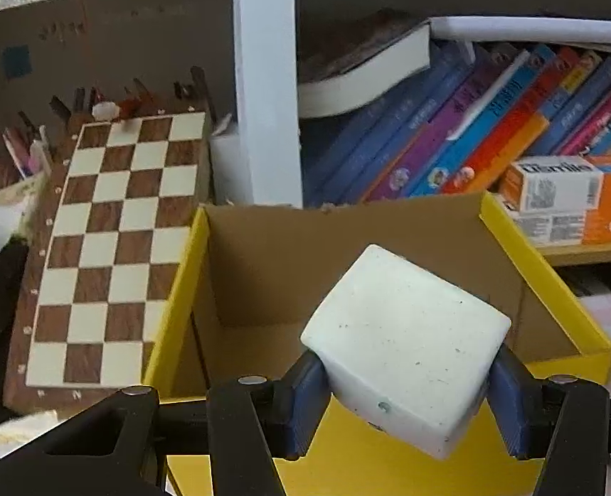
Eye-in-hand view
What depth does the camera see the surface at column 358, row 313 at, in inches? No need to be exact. 6 in
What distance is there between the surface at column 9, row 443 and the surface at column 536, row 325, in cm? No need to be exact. 37 cm
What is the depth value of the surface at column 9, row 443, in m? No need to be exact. 0.31 m
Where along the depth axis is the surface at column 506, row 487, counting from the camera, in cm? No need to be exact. 28 cm
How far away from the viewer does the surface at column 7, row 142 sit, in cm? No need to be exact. 56 cm
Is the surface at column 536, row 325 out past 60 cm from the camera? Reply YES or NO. NO
